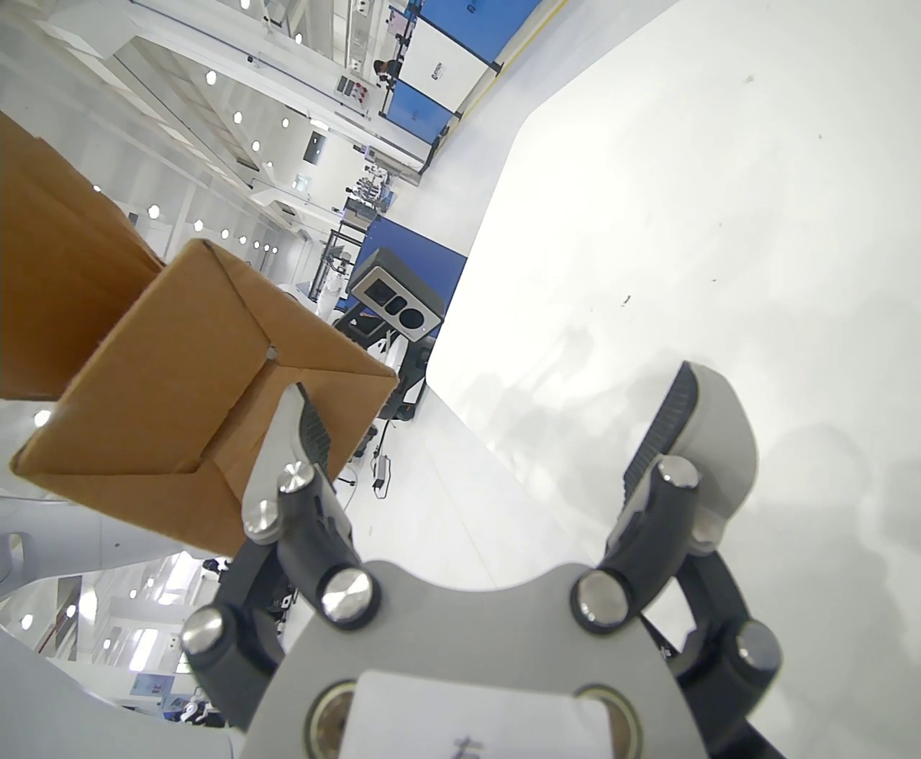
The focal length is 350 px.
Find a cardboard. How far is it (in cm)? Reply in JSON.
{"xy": [152, 438], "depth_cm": 10.3}
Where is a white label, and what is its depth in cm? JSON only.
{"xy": [407, 718], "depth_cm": 4.4}
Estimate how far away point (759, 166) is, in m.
0.253
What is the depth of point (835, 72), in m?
0.220
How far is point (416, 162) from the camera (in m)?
5.215
